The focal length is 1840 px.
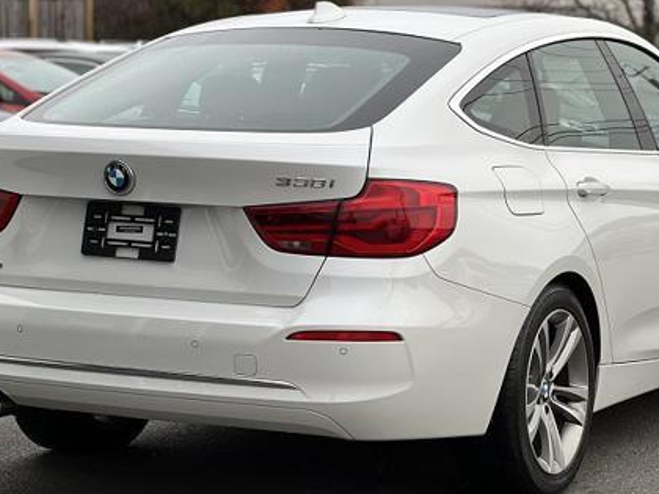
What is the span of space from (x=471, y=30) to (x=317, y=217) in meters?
1.27

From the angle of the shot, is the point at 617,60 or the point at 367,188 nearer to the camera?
the point at 367,188

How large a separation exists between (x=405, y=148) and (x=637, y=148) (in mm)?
1637

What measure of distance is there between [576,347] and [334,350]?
121cm

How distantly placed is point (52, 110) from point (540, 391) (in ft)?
6.00

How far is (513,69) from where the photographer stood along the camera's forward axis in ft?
20.3

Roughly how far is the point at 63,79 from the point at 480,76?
541 inches

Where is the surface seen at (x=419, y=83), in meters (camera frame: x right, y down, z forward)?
(0.28, -0.51, 5.75)

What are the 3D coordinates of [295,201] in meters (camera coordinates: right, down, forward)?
(-0.10, -0.13, 5.26)

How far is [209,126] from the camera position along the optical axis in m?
5.62

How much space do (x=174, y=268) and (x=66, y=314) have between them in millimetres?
362

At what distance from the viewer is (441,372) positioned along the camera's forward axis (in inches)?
211

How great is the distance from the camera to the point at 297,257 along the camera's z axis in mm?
5264

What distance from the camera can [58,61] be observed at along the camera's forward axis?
21.7 metres

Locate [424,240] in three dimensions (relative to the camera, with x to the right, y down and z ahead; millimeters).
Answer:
(274, -18, 5315)

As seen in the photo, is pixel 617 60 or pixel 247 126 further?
pixel 617 60

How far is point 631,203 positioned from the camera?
647cm

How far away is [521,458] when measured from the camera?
18.9 feet

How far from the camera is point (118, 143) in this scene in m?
5.47

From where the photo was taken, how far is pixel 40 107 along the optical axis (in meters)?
6.10
